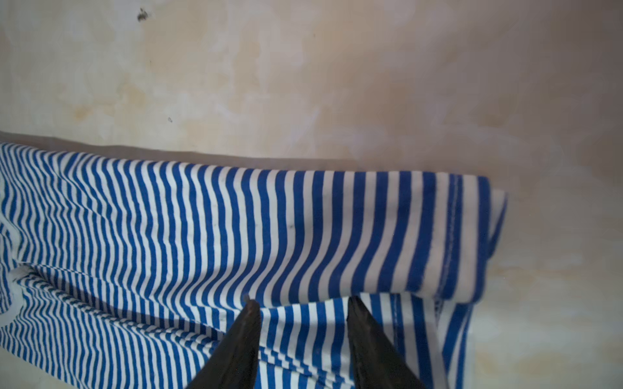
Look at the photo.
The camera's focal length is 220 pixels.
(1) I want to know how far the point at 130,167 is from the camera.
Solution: About 13.7 cm
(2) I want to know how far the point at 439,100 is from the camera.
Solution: About 9.0 cm
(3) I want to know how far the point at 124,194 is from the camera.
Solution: About 14.4 cm
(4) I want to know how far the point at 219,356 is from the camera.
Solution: About 6.5 cm
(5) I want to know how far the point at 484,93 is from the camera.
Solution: About 8.5 cm
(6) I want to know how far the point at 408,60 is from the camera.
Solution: About 9.1 cm
